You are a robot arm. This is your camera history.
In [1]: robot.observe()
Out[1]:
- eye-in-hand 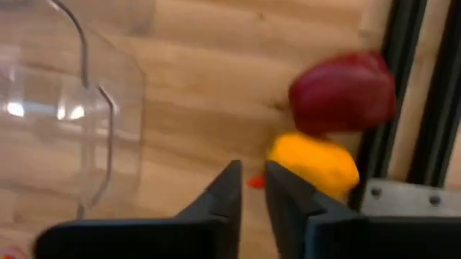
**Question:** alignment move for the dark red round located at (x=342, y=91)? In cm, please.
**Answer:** right 7.5cm and up 1.9cm

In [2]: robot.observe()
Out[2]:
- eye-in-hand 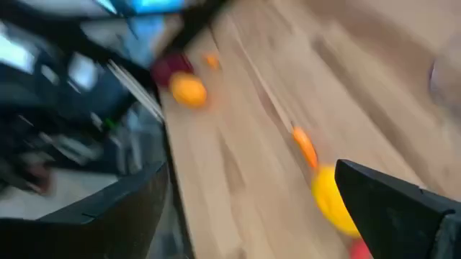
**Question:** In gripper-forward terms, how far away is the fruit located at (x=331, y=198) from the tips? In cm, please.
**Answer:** 8.7cm

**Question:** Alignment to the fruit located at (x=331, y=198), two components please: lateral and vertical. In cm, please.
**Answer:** right 7.9cm and down 8.1cm

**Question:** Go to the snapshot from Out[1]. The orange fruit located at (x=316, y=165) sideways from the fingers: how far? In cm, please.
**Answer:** right 5.9cm

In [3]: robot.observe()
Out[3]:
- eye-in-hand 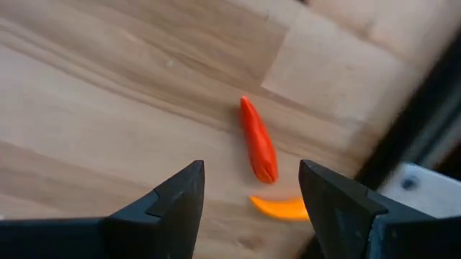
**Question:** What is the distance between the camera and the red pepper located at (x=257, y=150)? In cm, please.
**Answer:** 14.4cm

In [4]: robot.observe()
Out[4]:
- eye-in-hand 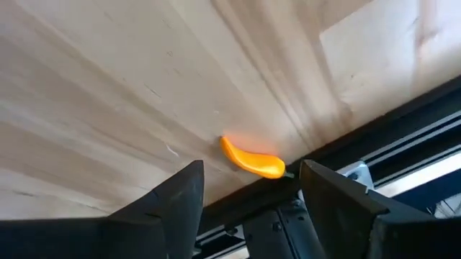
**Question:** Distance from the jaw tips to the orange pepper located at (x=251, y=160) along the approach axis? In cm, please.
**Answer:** 4.6cm

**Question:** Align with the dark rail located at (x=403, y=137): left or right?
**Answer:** right

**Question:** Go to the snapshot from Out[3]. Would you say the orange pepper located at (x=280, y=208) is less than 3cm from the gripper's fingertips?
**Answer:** no

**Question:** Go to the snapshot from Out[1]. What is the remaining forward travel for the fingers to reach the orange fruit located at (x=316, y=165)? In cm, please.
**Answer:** 8.2cm

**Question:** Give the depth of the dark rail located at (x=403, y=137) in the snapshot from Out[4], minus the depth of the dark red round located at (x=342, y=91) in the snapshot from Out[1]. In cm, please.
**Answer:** -2.6cm

